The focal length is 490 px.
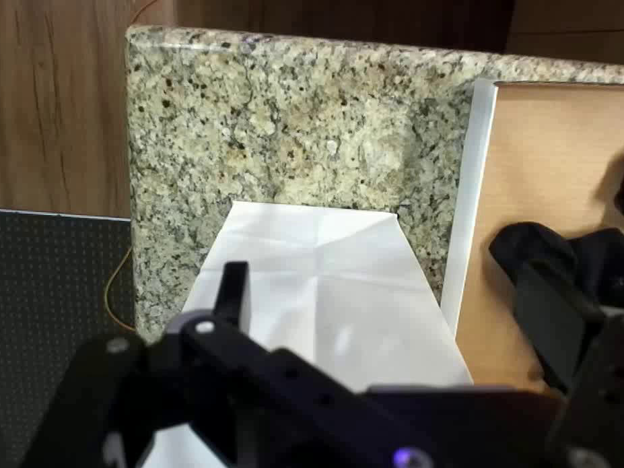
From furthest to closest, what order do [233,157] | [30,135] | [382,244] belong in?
[30,135] > [233,157] > [382,244]

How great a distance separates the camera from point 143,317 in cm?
47.9

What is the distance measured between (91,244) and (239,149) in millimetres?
1079

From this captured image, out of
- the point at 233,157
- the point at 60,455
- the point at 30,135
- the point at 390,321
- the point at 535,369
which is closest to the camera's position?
the point at 60,455

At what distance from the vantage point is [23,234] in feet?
4.364

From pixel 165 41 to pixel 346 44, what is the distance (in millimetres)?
145

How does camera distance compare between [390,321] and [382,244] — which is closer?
[390,321]

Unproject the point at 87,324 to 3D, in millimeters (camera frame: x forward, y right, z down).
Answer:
(1432, -661, 268)

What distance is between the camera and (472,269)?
47.0cm

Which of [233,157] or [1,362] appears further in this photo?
[1,362]

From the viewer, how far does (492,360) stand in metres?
0.504

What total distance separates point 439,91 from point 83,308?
130.7cm

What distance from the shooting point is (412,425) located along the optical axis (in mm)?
87

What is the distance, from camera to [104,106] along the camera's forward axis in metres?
1.221

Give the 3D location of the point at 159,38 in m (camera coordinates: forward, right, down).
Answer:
(0.391, -0.122, -0.157)

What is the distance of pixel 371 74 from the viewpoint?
0.406 m

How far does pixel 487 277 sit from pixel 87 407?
0.434 metres

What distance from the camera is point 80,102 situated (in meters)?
1.216

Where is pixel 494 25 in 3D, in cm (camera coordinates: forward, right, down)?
(120.4, 43.8, -50.1)

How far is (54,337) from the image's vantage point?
1.445 metres

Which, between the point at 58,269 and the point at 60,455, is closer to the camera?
the point at 60,455

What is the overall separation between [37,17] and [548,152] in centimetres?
119.8

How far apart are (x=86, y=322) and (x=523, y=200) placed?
1.335 meters
